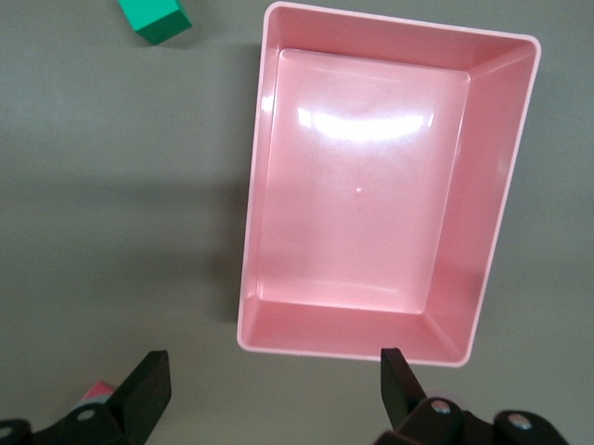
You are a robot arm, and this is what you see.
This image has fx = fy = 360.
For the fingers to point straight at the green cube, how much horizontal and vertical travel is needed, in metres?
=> Left 0.121 metres and up 0.233 metres
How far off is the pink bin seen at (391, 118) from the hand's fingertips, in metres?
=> Around 0.328 metres
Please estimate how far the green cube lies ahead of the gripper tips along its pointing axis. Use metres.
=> Around 0.203 metres
